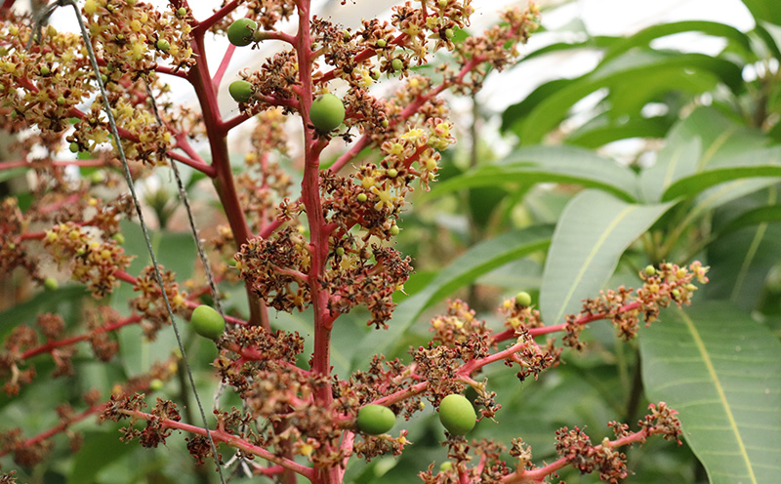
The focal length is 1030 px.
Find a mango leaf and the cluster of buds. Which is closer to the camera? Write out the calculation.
Mango leaf: at (621, 77), depth ≈ 84.1 cm
Cluster of buds: at (87, 257), depth ≈ 49.6 cm
Depths: 49.6 < 84.1
Closer to the camera: cluster of buds
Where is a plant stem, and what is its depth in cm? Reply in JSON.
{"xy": [223, 166], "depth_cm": 47.9}
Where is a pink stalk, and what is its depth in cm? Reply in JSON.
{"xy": [78, 338], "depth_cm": 65.4}
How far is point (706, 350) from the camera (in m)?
0.639
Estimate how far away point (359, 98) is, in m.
0.440
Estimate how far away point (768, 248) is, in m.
0.767
